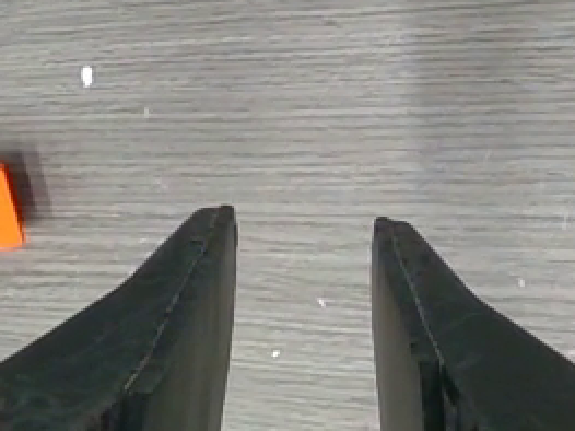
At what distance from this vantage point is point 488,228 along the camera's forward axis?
0.793ft

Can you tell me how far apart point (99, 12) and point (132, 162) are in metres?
0.045

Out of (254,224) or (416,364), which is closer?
(416,364)

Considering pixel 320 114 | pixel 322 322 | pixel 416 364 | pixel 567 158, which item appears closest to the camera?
pixel 416 364

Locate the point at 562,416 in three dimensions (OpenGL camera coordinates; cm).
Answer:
(2.2, -1.6, -7.5)

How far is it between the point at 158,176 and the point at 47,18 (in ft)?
0.184

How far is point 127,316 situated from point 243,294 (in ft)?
0.578

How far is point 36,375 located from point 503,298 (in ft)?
0.589

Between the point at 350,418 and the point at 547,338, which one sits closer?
the point at 547,338

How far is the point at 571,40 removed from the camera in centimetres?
21.8

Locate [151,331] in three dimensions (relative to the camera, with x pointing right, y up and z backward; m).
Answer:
(-0.014, -0.011, -0.097)

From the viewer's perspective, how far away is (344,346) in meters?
0.270

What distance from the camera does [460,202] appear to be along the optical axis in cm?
24.2

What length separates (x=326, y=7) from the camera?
23.9cm

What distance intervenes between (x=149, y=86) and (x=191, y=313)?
17.2 cm

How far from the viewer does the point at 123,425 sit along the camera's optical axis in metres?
0.073

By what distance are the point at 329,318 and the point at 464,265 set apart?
0.044m

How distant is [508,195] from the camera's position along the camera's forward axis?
0.237 metres

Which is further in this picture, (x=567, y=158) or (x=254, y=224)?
(x=254, y=224)

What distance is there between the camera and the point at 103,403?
7.8 centimetres

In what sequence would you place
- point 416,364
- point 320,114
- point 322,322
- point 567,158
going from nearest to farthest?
point 416,364, point 567,158, point 320,114, point 322,322

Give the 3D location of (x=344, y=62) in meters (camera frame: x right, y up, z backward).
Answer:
(0.015, 0.040, -0.242)

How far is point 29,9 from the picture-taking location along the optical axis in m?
0.274
